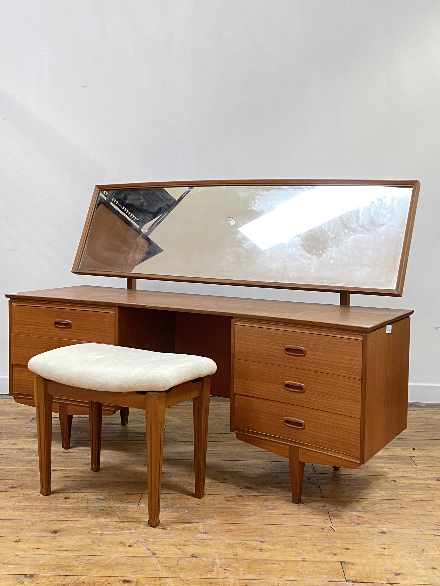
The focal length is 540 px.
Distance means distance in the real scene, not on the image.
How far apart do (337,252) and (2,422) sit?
1.79m

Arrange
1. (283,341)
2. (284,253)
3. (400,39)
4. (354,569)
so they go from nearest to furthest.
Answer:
(354,569) < (283,341) < (284,253) < (400,39)

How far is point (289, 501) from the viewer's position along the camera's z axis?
1858mm

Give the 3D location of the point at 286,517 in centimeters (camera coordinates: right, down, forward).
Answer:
(21, 72, 174)

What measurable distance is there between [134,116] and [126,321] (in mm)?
1409

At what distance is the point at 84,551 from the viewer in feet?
4.97

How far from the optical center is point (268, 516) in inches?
68.5

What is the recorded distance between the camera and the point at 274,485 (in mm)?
1987

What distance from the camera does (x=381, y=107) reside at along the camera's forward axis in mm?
2854

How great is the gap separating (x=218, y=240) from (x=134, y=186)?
55 cm

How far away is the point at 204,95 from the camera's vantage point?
3000 millimetres

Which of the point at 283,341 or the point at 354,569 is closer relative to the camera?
the point at 354,569

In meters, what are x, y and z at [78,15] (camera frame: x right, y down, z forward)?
(-0.79, -1.54, 3.01)

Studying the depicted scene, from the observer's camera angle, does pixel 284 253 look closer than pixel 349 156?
Yes

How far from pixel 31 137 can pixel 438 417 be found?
2.69 meters

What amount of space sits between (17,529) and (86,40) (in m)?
2.55

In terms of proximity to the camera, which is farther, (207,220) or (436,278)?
(436,278)

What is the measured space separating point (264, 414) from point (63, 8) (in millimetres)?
2526

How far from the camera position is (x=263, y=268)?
226 cm

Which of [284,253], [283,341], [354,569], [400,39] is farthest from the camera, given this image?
[400,39]

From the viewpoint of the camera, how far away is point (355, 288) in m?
2.05

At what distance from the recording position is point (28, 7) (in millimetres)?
3017

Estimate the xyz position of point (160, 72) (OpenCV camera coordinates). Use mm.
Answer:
(-329, -1227, 3015)
